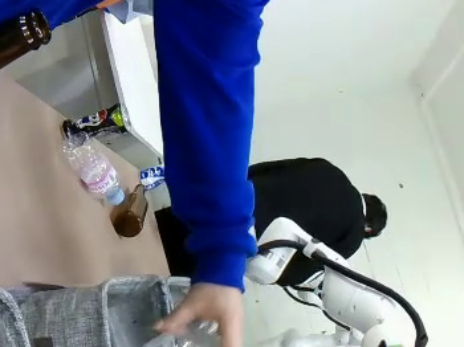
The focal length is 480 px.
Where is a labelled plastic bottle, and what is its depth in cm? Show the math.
Pixel: (93, 167)
Opposite edges: (81, 179), (109, 161)
Size in pixels = sqrt((109 - 81)^2 + (179 - 161)^2) = 33 px
Actual size ≈ 5.6 cm
Depth = focal length * actual size / size in pixels = 480 * 5.6 / 33 = 81.5 cm
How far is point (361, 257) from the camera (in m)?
3.629
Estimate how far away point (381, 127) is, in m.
3.616
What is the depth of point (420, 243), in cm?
353.5
